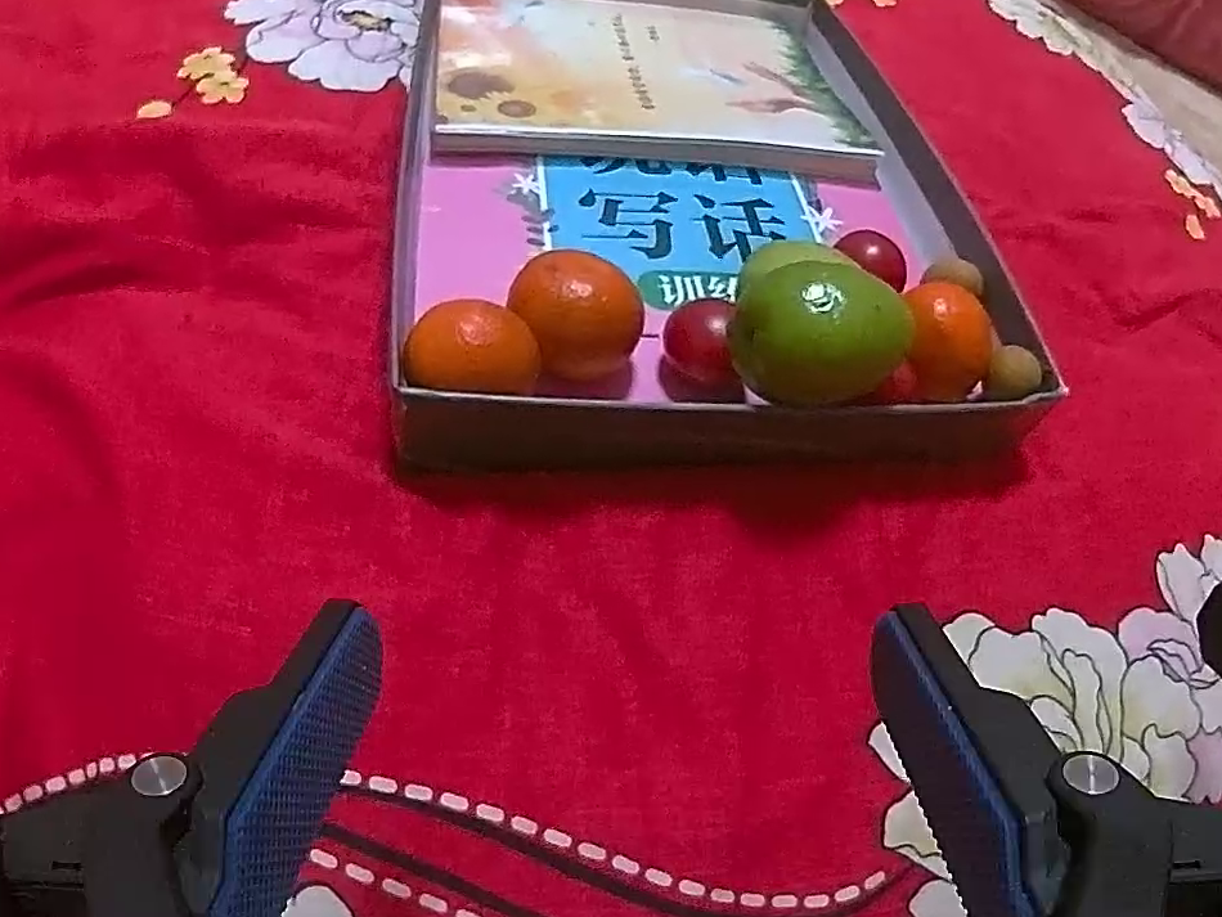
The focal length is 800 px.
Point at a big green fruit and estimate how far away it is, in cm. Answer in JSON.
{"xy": [817, 332], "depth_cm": 21.4}
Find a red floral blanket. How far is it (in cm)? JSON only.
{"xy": [39, 448], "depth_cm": 19.4}
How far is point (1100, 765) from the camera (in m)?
0.071
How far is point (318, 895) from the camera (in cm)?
15.2
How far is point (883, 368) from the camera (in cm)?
22.5
